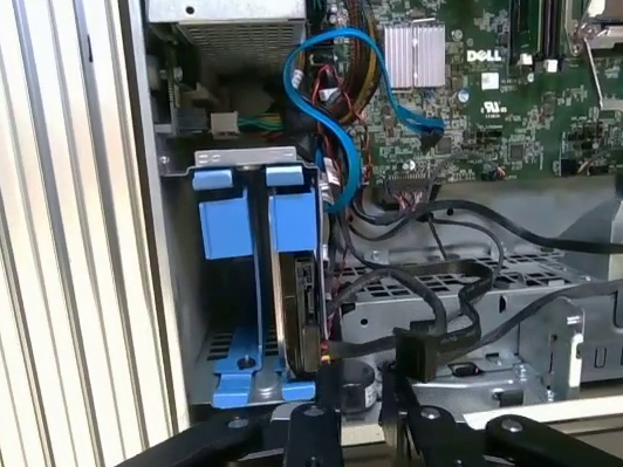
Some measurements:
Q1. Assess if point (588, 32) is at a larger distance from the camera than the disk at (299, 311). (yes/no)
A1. yes

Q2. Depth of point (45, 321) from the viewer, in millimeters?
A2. 359 mm

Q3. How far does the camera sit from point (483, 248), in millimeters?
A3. 372 mm

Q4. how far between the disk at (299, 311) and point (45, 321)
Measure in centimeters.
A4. 24.4 cm

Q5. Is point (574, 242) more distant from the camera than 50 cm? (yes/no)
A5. no

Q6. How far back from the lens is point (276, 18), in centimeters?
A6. 18.7 cm

